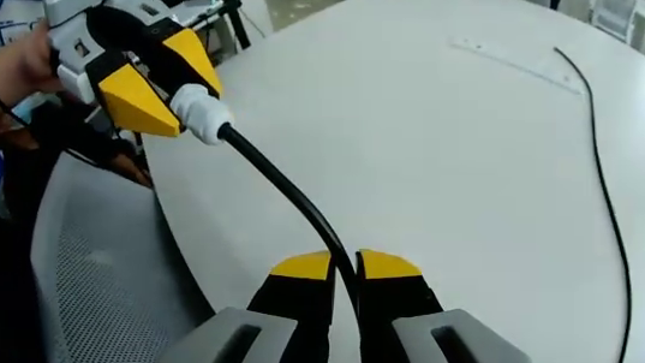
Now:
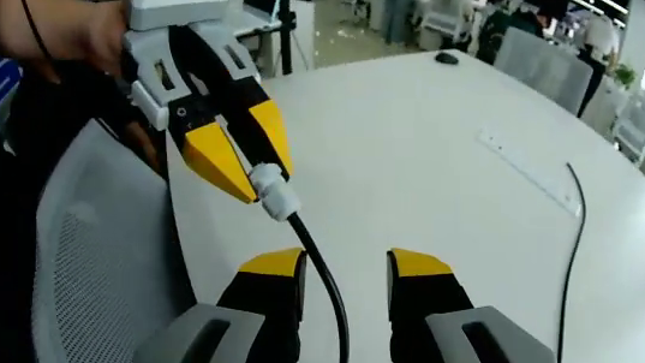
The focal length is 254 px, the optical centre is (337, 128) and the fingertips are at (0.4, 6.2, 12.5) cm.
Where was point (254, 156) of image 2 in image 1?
[173, 85]
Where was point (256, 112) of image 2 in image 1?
[171, 42]
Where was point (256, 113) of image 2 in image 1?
[171, 43]
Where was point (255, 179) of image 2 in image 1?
[175, 105]
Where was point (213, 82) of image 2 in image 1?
[127, 35]
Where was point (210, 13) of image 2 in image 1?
out of view
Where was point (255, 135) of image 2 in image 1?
[173, 64]
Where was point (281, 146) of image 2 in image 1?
[203, 66]
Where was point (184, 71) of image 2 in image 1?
[99, 38]
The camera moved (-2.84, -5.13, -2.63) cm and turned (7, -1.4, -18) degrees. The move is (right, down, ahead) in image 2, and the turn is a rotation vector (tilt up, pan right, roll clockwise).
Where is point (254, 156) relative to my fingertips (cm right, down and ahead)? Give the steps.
In image 1: (173, 85)
Lens distortion: too large to triangulate
Depth ~ 15.7 cm
Right of the camera ~ -5.4 cm
Down from the camera ~ 1.8 cm
Offset = (right, down, depth) - fingertips = (-5.4, 1.8, 15.7) - (0.4, 6.2, 12.5) = (-5.8, -4.4, 3.2) cm
Between the fingers? no
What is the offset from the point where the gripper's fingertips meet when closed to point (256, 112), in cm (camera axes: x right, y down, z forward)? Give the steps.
In image 1: (171, 42)
Lens distortion: too large to triangulate
Depth ~ 15.1 cm
Right of the camera ~ -5.0 cm
Down from the camera ~ -1.0 cm
Offset = (right, down, depth) - fingertips = (-5.0, -1.0, 15.1) - (0.4, 6.2, 12.5) = (-5.4, -7.2, 2.6) cm
Between the fingers? no
